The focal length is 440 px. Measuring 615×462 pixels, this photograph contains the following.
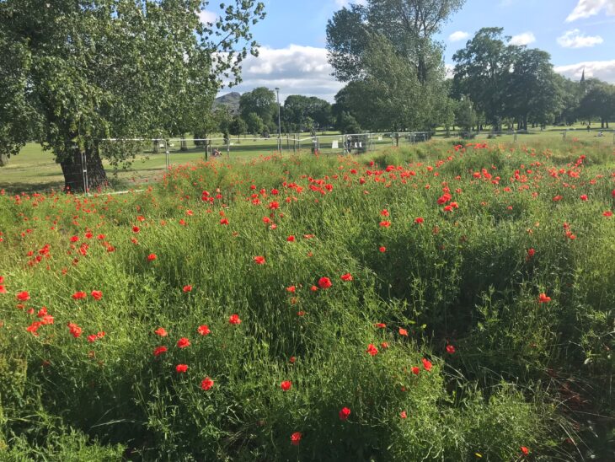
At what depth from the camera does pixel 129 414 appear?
2432 millimetres

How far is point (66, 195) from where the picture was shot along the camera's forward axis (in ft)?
30.6

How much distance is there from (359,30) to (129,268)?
50.6 m

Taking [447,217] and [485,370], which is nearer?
[485,370]

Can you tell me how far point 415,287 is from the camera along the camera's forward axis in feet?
10.0

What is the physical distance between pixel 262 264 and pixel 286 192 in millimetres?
2587

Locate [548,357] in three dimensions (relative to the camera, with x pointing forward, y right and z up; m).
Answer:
(2.92, 1.60, -0.84)

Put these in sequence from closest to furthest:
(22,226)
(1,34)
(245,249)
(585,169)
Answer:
(245,249)
(22,226)
(585,169)
(1,34)

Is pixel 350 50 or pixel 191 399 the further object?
pixel 350 50

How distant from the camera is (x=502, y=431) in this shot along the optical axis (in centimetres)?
218

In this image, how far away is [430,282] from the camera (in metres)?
3.48

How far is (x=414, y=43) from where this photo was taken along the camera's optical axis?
3700 cm

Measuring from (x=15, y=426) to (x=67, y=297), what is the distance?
1033mm

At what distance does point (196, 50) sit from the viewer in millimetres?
14727

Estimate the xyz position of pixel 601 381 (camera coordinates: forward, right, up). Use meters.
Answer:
(2.85, 1.91, -0.98)

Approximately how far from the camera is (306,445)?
2234 mm

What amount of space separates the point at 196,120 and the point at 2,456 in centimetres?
1920

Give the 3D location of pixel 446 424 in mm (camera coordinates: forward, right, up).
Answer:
(2301, 731, -1013)

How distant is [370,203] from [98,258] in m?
2.80

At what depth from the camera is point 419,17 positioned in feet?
134

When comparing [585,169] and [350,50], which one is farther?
[350,50]

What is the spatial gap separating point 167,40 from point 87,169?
4.61 m

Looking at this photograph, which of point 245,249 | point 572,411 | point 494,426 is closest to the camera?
point 494,426
